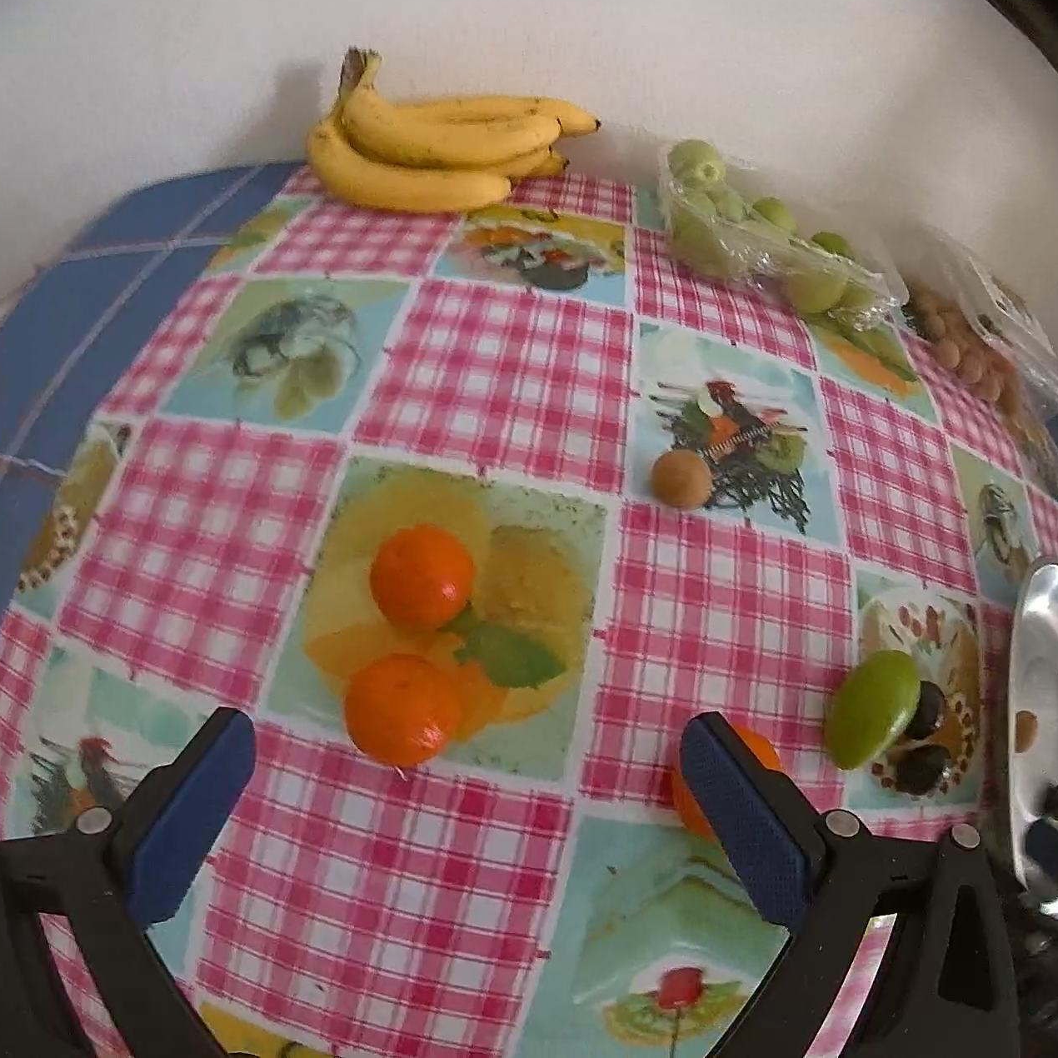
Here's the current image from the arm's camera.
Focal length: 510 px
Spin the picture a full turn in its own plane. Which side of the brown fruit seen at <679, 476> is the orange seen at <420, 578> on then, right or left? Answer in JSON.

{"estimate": "left"}

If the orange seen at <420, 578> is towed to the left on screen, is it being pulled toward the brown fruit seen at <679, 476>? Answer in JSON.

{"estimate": "no"}

